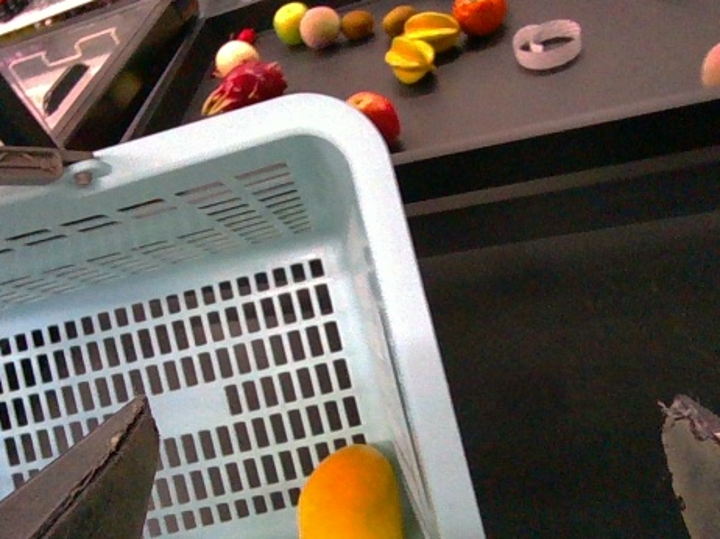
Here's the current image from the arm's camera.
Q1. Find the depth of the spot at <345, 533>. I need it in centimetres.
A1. 35.4 centimetres

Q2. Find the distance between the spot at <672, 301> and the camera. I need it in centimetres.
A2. 61.5 centimetres

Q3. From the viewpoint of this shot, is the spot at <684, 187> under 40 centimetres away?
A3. no

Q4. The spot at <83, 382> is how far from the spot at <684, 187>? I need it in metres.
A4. 0.605 metres

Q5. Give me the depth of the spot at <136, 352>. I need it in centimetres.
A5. 46.0 centimetres

